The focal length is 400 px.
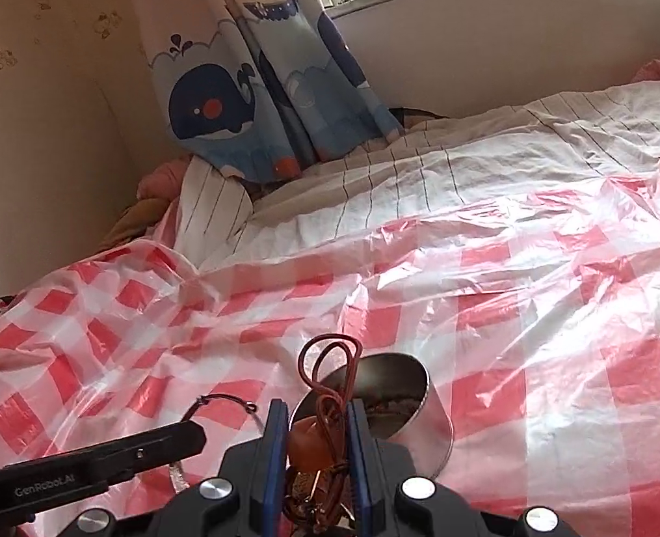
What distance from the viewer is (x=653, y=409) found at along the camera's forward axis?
0.163m

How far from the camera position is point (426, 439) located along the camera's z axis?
8.19 inches

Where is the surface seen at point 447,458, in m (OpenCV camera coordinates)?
(0.073, 0.113, 0.215)

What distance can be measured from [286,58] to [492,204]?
2.109 ft

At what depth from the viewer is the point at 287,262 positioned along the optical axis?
0.556 metres

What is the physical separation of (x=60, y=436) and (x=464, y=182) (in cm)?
70.2

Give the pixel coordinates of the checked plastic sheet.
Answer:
(608, 400)

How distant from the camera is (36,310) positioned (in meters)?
0.470

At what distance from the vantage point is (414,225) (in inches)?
20.32

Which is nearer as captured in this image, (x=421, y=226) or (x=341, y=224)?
(x=421, y=226)

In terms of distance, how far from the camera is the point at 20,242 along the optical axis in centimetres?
79.7

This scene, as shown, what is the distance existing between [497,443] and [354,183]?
2.132ft

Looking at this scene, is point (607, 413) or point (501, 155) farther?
point (501, 155)

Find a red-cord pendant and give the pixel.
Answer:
[325, 400]

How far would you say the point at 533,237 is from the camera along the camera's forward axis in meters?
0.409

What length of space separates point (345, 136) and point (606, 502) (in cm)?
93.0

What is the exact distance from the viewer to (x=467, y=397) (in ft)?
0.827

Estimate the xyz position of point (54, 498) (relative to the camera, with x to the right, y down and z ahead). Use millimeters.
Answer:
(-93, 74, 94)

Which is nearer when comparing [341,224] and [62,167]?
[341,224]
